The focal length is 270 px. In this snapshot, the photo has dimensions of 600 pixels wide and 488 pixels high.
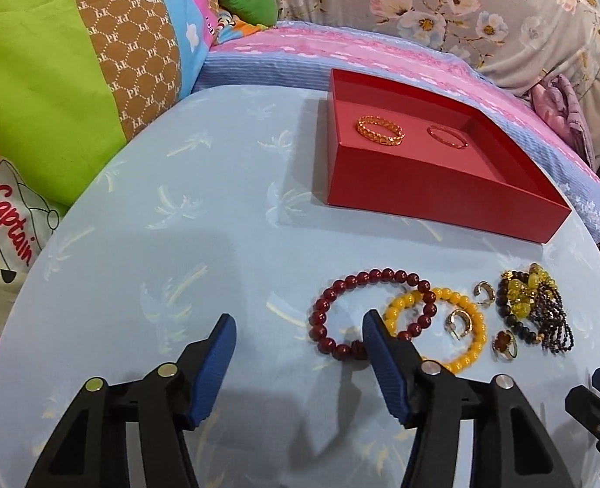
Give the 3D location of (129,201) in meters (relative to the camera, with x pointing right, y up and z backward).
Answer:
(-0.130, 0.033, -0.174)

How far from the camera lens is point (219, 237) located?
0.529 feet

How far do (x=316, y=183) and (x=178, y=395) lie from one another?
176mm

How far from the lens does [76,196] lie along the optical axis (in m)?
0.19

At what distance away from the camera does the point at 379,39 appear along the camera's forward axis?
31.95 inches

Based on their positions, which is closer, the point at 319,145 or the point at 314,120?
the point at 319,145

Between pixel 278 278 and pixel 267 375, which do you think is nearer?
pixel 267 375

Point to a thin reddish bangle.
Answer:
(447, 137)

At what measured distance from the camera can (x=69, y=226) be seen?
0.15 meters

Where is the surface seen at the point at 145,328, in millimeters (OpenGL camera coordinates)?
(-79, -43, -117)

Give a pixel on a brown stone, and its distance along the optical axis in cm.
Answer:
(505,344), 11.9 cm

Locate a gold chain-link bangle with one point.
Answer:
(380,130)

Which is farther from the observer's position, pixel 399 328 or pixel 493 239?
pixel 493 239

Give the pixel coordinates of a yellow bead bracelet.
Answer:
(469,308)

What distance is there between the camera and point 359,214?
0.19 meters

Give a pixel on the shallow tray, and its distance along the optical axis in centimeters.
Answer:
[435,190], 16.6 centimeters

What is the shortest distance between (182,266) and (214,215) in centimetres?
4.4

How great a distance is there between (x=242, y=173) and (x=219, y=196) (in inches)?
1.23

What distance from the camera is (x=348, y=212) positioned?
0.19 m

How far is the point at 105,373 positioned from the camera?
96 millimetres

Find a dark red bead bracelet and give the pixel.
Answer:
(357, 312)

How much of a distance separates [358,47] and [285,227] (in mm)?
671

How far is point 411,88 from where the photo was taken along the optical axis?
309 millimetres
